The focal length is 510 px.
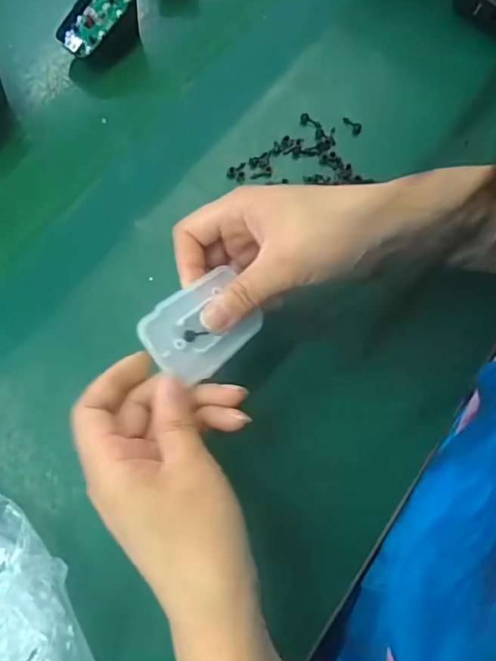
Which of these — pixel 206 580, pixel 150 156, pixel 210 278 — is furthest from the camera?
pixel 150 156

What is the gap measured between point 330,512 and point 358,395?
0.254 ft

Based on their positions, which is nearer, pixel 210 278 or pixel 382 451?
pixel 210 278

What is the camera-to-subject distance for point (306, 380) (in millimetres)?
349

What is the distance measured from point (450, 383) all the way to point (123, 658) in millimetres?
256

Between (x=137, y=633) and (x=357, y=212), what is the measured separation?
0.257m

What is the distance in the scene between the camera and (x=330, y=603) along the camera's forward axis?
0.293 metres

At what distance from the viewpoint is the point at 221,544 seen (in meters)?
0.203

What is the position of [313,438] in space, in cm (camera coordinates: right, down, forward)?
(4.2, 7.0, 33.7)

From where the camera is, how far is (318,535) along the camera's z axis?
310mm

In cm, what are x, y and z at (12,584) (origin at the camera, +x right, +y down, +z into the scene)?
(-13.1, 14.2, 27.3)

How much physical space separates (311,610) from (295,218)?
0.707 feet

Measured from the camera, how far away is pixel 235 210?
10.54 inches

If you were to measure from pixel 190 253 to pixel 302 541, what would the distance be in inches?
7.16

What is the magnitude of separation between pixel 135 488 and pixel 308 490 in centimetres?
14.6

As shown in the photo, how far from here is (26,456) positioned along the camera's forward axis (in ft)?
0.996

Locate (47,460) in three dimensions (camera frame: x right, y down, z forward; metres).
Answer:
(-0.124, 0.080, 0.305)

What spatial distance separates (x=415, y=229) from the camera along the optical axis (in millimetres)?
263

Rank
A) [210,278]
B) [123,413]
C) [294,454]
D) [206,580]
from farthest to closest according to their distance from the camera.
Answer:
[294,454] > [210,278] > [123,413] > [206,580]

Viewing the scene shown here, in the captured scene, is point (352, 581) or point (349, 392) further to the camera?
point (349, 392)

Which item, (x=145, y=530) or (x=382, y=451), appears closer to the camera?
(x=145, y=530)

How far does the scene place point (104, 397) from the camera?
0.244 metres

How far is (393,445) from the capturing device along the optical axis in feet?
1.098
